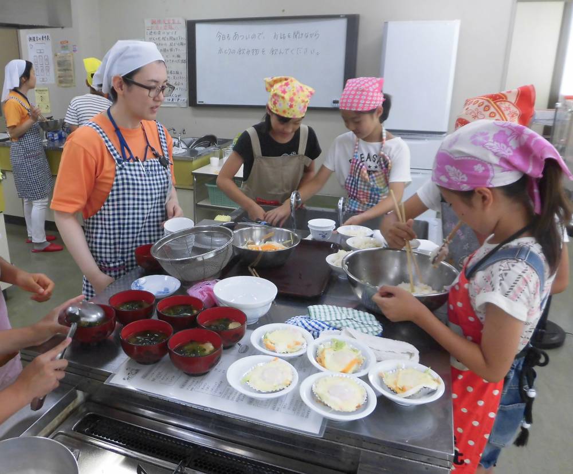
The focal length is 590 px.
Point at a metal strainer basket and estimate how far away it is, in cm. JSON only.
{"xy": [195, 252], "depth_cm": 173.2}
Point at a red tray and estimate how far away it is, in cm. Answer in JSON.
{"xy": [294, 269], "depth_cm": 176.1}
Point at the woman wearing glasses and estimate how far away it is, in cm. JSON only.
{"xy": [118, 169], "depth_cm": 180.0}
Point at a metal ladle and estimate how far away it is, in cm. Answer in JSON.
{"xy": [75, 319], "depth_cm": 136.2}
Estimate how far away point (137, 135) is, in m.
1.882
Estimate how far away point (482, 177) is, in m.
1.267
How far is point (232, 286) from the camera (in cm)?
158.1
